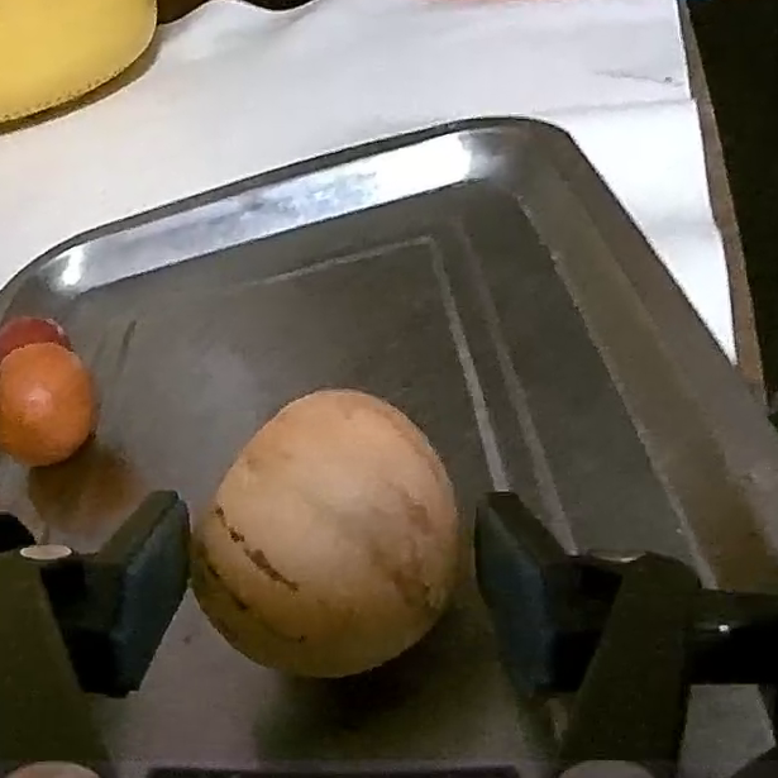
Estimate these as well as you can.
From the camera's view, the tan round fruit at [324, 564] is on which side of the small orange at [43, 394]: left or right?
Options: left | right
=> right
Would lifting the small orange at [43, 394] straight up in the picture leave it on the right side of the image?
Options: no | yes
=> no
